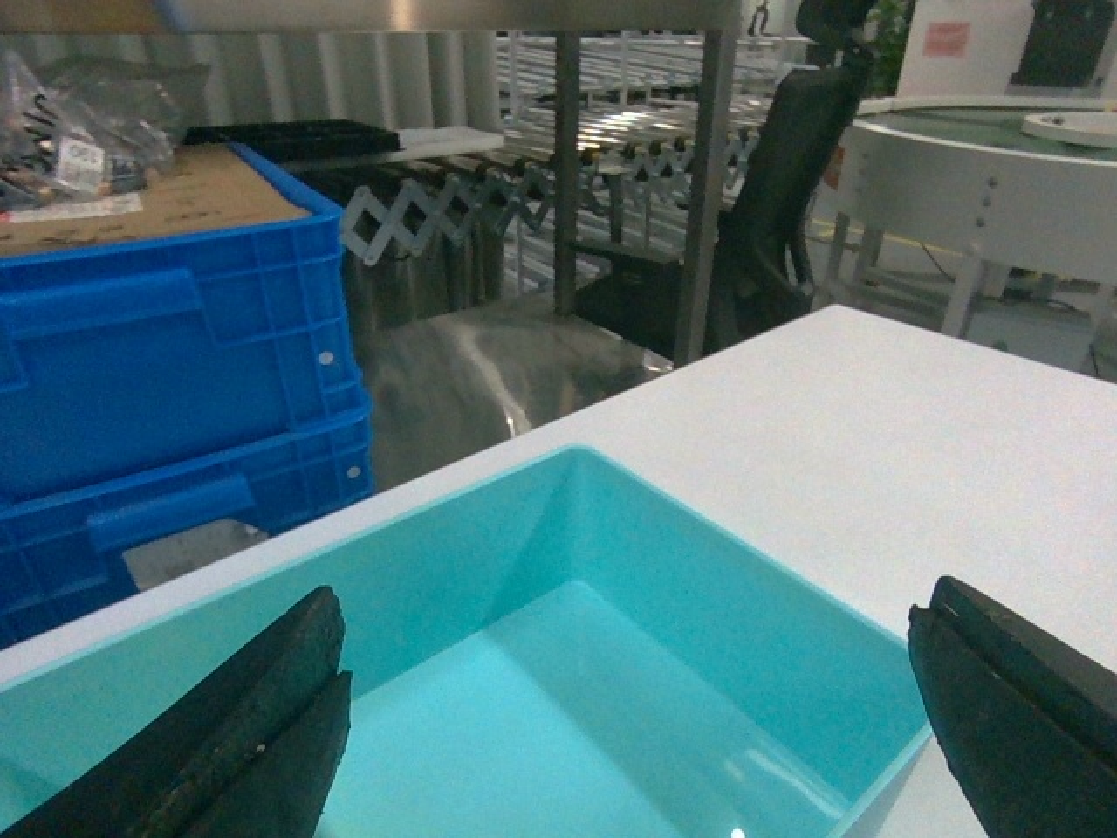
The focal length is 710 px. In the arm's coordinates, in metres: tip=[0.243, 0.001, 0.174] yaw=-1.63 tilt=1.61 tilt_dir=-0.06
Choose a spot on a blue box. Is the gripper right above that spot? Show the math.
Blue box: at (753, 576)
Spot straight below the gripper: below the picture
Offset right in the picture ≈ 0.079 m
Offset up in the picture ≈ 0.189 m
Picture right, in the arm's axes = (cos(yaw), sin(yaw)) = (cos(-1.63), sin(-1.63)) = (-0.059, -0.998)
Picture up, in the arm's axes = (-sin(yaw), cos(yaw)) = (0.998, -0.059)
Move = offset right · picture right + offset up · picture up = 0.079 · (-0.059, -0.998) + 0.189 · (0.998, -0.059) = (0.184, -0.090) m
New position = tip + move = (0.243, 0.001) + (0.184, -0.090) = (0.427, -0.089) m
Distance to move = √(0.184² + (-0.090)²) = 0.205 m
Lined up (within 0.02 m)? 0.205 ≥ 0.02, so no
